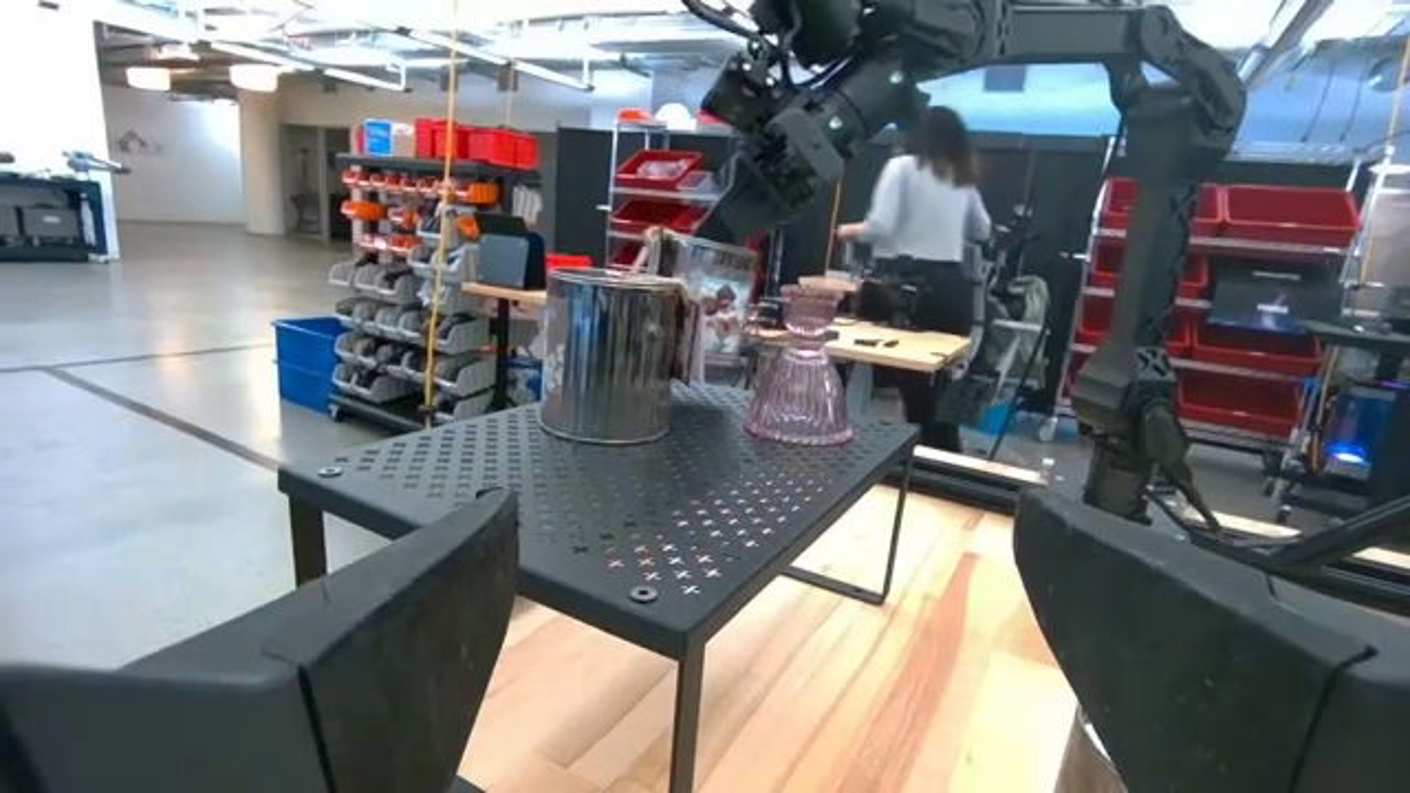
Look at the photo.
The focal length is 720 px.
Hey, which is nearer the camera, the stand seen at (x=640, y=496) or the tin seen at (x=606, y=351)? stand
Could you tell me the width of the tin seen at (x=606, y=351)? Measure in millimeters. 70
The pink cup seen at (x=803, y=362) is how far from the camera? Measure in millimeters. 444
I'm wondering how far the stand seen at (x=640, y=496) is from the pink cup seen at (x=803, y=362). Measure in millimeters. 159
